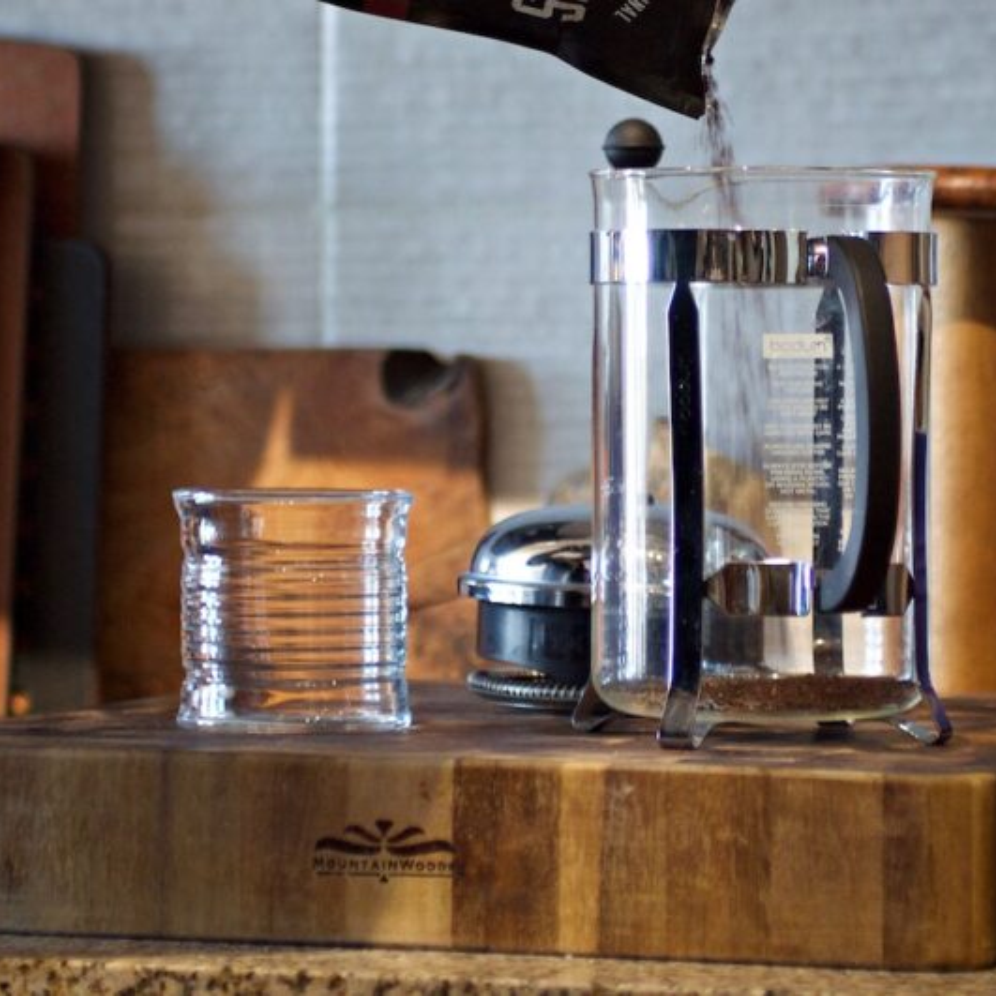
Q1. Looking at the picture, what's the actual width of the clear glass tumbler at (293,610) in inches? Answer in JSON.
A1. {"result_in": 3.1}

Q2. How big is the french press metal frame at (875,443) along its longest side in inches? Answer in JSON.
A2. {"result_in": 6.3}

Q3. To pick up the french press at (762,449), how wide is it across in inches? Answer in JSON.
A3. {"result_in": 4.1}

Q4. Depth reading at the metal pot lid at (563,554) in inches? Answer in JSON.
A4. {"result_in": 45.7}

